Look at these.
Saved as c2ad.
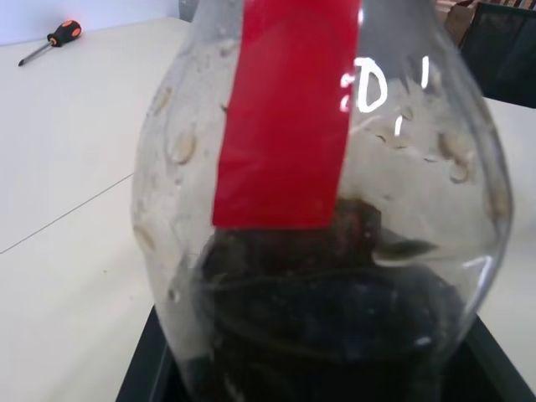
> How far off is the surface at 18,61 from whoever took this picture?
I'd estimate 48.2 centimeters.
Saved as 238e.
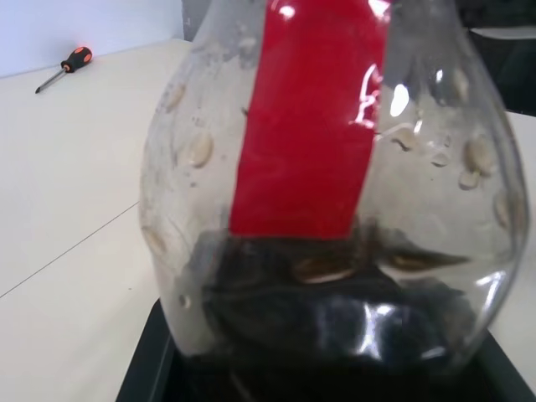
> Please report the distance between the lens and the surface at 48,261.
Somewhere near 23.8 centimeters.
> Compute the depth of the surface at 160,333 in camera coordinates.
I'd say 6.7 centimeters.
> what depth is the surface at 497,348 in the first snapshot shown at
Its depth is about 6.5 centimeters.
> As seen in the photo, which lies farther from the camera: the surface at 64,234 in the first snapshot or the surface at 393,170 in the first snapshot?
the surface at 64,234 in the first snapshot
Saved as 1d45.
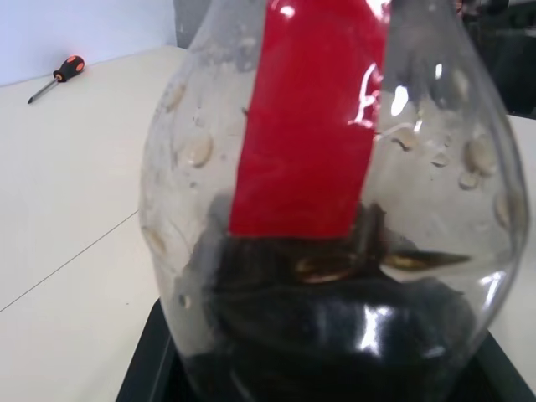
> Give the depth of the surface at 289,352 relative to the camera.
6.2 centimeters.
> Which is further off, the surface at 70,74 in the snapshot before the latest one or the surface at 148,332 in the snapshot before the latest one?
The surface at 70,74 in the snapshot before the latest one is further away.
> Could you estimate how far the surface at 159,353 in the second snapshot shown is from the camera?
Roughly 6.3 centimeters.
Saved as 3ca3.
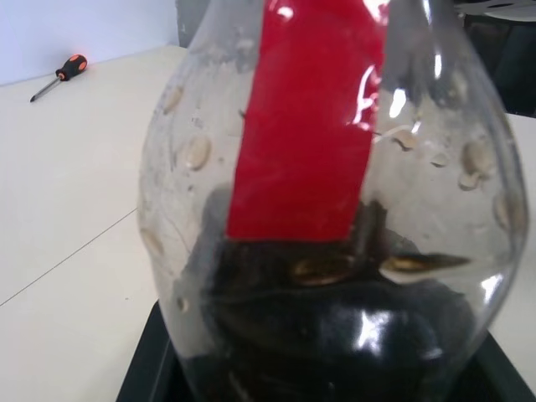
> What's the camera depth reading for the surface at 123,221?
The camera is 28.5 centimeters from the surface at 123,221.
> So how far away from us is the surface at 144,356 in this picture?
It's 6.4 centimeters away.
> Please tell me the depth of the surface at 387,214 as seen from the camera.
The surface at 387,214 sits about 14.2 centimeters away.
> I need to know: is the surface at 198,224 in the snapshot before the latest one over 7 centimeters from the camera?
Yes
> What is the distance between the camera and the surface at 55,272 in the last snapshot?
Somewhere near 23.5 centimeters.
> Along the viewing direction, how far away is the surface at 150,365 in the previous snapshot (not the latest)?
6.1 centimeters, roughly.
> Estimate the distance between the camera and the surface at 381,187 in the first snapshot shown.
I'd say 16.0 centimeters.
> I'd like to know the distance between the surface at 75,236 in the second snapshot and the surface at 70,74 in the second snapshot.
That's roughly 43.7 centimeters.
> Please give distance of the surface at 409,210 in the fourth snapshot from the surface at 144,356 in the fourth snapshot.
About 12.0 centimeters apart.
